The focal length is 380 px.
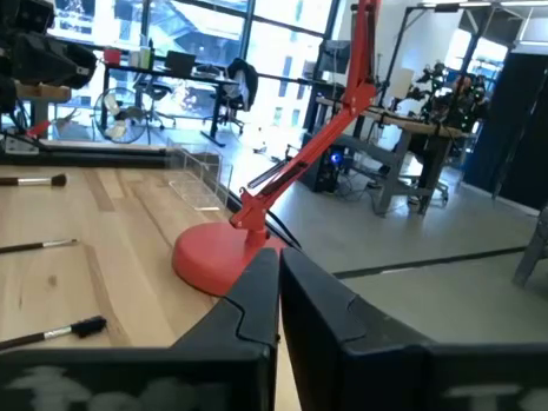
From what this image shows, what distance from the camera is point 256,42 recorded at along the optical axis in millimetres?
5038

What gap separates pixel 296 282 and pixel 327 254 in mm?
2412

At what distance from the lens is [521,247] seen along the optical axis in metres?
3.34

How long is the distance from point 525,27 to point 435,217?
9.002 feet

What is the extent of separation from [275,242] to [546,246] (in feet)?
8.78

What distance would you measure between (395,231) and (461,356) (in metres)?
3.21

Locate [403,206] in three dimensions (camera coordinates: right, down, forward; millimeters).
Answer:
(1235, 10, 3770)

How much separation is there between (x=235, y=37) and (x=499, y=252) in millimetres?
3839

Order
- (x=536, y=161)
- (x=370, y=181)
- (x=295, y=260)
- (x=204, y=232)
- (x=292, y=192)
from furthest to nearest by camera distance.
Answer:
1. (x=536, y=161)
2. (x=370, y=181)
3. (x=292, y=192)
4. (x=204, y=232)
5. (x=295, y=260)

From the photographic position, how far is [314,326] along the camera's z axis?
0.07m

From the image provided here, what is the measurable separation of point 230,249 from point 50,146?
18.50 inches

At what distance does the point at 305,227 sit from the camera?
2803mm

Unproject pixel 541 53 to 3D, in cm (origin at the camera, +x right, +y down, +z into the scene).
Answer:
(291.2, -165.9, 433.2)

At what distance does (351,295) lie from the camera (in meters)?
0.08

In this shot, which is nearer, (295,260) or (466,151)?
(295,260)

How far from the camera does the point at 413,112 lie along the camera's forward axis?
11.245 feet

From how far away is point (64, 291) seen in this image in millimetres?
358

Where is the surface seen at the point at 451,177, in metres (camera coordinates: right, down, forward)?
(2.264, -0.363, 5.045)

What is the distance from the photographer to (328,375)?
0.07m

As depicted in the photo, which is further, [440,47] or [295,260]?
[440,47]

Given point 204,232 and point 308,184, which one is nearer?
point 204,232

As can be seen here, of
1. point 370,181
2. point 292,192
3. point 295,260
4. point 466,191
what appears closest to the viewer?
point 295,260

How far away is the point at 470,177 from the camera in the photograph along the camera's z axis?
196.76 inches
